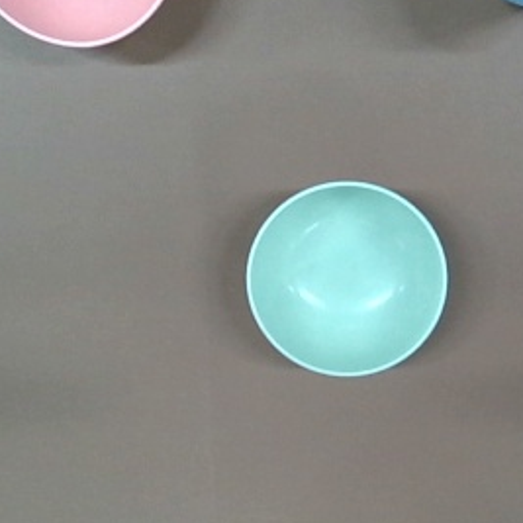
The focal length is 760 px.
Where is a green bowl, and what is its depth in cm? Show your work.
Pixel: (347, 277)
Opposite edges: (247, 279), (447, 279)
Span in the image = 447 - 247 = 200 px
Real span ≈ 13.7 cm
Depth = focal length × real span / span in the image = 760 × 13.7 / 200 = 52.1 cm
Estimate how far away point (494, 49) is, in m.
0.523
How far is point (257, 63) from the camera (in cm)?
52.7
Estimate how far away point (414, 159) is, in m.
0.546
